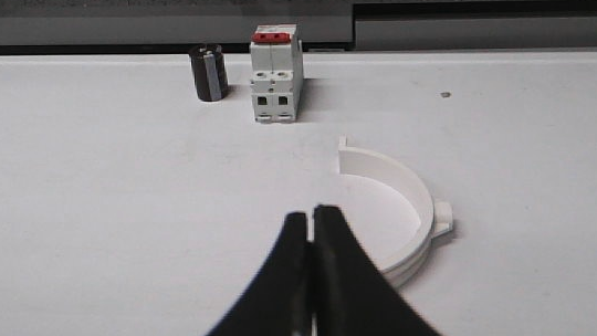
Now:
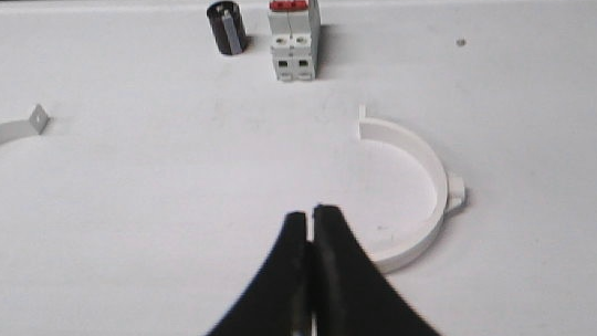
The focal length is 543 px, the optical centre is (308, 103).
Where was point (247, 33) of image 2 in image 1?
[228, 83]
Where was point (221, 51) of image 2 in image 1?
[200, 96]
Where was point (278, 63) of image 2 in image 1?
[256, 100]
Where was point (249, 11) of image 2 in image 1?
[232, 66]
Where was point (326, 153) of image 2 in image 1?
[302, 185]
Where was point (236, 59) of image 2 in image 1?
[214, 103]
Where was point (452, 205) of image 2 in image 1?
[439, 229]
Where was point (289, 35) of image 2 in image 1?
[270, 71]
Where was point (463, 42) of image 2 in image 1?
[448, 94]
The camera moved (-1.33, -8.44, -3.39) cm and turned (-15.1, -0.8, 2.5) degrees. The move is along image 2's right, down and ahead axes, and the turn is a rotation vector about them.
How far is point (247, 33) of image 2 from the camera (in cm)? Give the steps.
Match in image 1: (228, 83)
Lens distortion: small
With the camera's turn undone = (228, 83) rotated by (15.1, 0.8, -2.5) degrees = (228, -61)
Disparity in y = -61 - 33 = -94 px
Pixels from centre = -61 - 103 = -164 px
Depth = (focal length · move down - pixels from centre · move ahead) / disparity = (543 · (-8.44) - (-164) · (-3.39)) / (-94) = (-4582.92 - 555.96) / (-94) = -5138.88 / (-94) = 54.7 cm
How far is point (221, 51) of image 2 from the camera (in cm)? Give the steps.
Match in image 1: (200, 96)
Lens distortion: small
With the camera's turn undone = (200, 96) rotated by (15.1, 0.8, -2.5) degrees = (201, -46)
Disparity in y = -46 - 51 = -97 px
Pixels from centre = -46 - 103 = -149 px
Depth = (focal length · move down - pixels from centre · move ahead) / disparity = (543 · (-8.44) - (-149) · (-3.39)) / (-97) = (-4582.92 - 505.11) / (-97) = -5088.03 / (-97) = 52.5 cm
